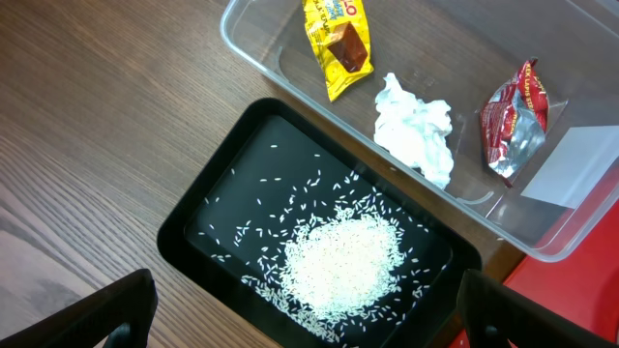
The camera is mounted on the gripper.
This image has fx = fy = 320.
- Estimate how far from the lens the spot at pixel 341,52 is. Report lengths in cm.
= 29.1
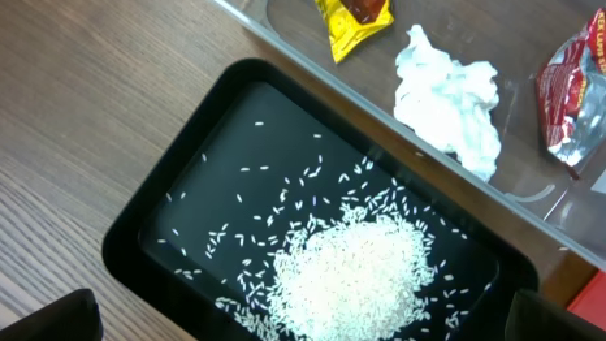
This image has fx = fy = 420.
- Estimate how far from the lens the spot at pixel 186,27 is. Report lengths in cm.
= 33.0
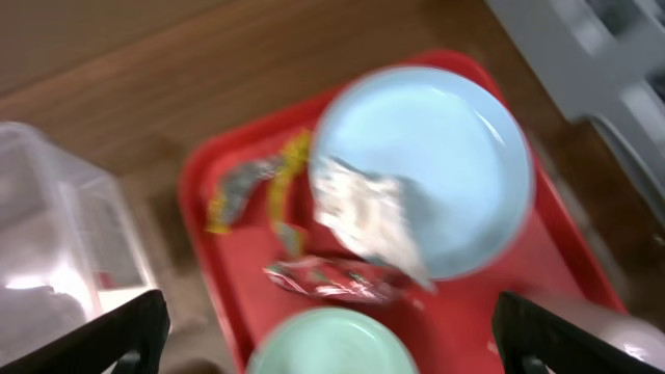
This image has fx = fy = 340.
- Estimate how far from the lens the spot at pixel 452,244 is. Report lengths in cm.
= 28.3
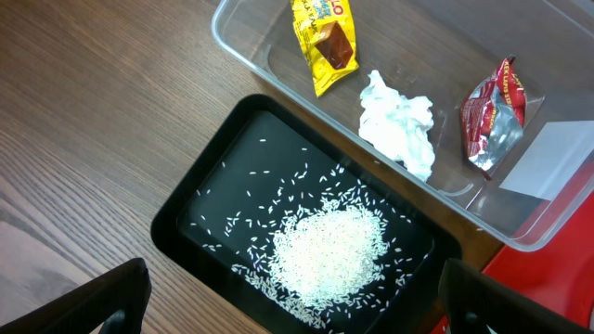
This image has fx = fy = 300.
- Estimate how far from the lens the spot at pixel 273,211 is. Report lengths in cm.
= 33.3
